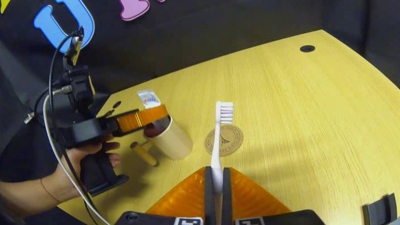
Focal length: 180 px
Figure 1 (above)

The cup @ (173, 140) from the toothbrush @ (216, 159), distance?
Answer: About 22.6 cm
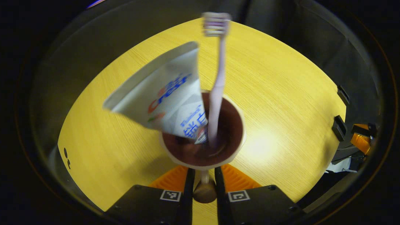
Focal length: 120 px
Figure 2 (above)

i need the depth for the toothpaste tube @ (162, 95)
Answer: About 5.8 cm
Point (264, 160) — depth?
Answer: About 17.0 cm
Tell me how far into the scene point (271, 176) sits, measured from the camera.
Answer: About 15.6 cm
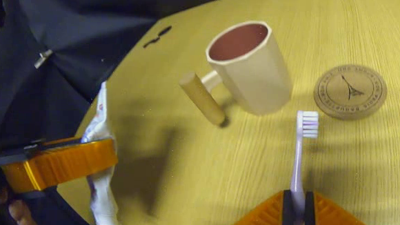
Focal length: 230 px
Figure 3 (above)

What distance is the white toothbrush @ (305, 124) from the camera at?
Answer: About 15.1 cm
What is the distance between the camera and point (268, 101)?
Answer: About 24.9 cm
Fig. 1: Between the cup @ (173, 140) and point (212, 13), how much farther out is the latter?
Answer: About 16.3 cm
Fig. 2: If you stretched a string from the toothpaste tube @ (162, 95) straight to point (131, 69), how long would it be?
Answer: About 31.6 cm
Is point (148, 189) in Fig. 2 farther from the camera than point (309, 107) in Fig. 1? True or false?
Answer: False
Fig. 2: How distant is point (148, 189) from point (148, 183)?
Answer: About 14.8 cm
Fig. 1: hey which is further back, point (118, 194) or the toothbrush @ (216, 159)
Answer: Point (118, 194)
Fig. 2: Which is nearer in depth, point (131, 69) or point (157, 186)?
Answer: Point (157, 186)
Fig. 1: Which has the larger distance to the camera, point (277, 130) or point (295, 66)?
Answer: Point (295, 66)
